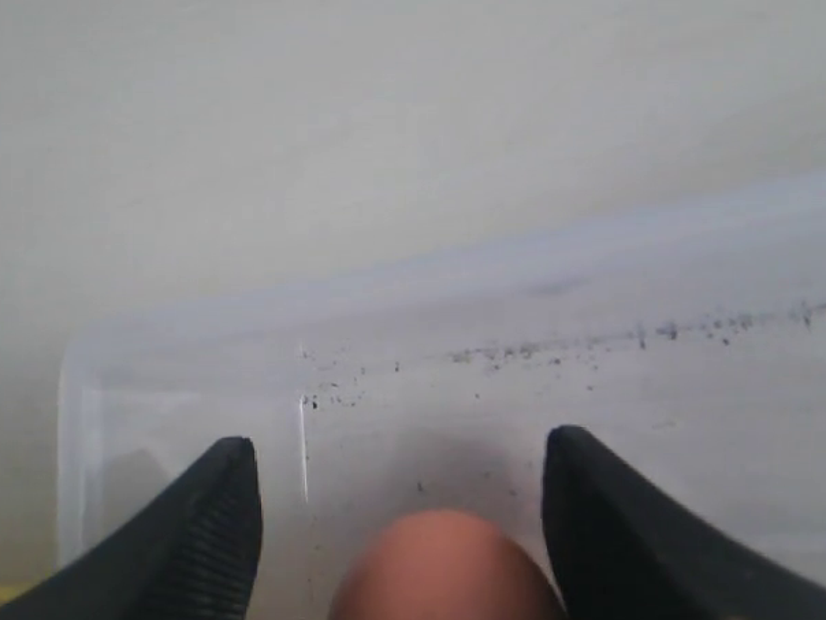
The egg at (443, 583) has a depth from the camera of four inches.
